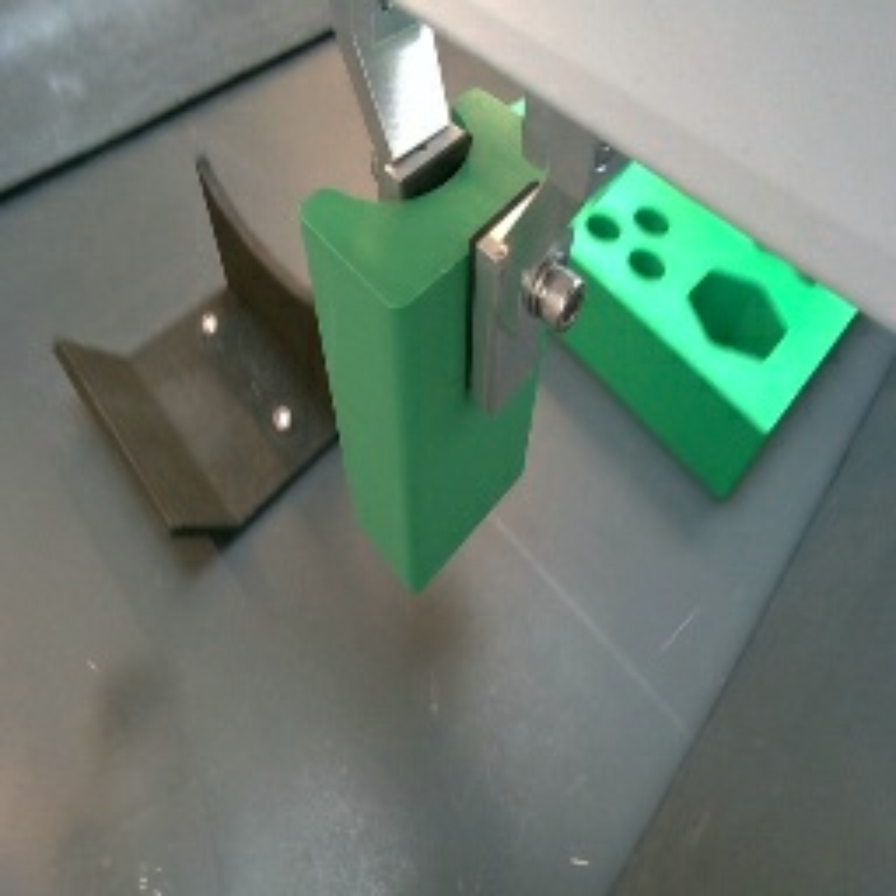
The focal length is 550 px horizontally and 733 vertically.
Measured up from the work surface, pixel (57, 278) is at zero millimetres.
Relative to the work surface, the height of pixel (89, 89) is twenty-six millimetres.
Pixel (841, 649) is thirty-six millimetres above the work surface.
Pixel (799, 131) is two hundred twenty-two millimetres above the work surface.
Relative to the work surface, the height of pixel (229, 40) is twenty-one millimetres.
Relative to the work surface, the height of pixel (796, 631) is twenty-two millimetres.
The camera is two hundred fifty-three millimetres above the work surface.
